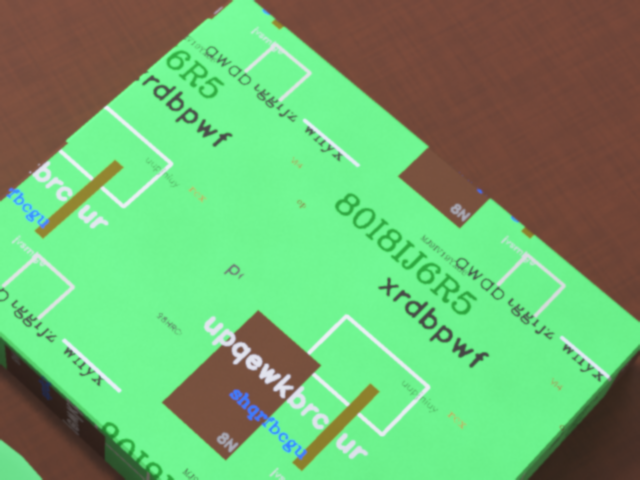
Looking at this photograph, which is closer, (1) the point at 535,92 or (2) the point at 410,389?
(2) the point at 410,389

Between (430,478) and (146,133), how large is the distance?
12.4 cm

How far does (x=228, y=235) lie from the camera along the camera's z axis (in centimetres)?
54.1

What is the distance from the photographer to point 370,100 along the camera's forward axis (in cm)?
56.4

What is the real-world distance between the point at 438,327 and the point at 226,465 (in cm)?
6.9

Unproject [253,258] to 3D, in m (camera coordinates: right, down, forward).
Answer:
(-0.018, 0.005, 0.538)

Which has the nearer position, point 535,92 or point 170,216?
point 170,216

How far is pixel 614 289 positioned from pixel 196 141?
12.6 centimetres

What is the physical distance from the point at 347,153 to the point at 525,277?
0.060 m

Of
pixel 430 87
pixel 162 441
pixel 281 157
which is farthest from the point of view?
pixel 430 87

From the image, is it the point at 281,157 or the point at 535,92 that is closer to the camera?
the point at 281,157

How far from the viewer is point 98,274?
1.744ft

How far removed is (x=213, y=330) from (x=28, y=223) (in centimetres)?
5.8

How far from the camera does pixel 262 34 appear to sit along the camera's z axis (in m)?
0.570

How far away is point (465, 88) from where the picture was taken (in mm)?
595

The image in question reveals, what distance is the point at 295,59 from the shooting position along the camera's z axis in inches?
22.33

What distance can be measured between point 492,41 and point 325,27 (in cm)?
5.1

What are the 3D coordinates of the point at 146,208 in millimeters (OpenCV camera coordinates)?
(-47, -9, 542)

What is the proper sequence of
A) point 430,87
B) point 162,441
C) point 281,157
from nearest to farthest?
point 162,441
point 281,157
point 430,87

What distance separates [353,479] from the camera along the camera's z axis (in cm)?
51.4

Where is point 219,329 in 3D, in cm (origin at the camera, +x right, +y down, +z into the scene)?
(-2.7, 2.4, 52.8)

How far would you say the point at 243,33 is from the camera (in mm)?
569

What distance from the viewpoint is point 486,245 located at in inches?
21.56
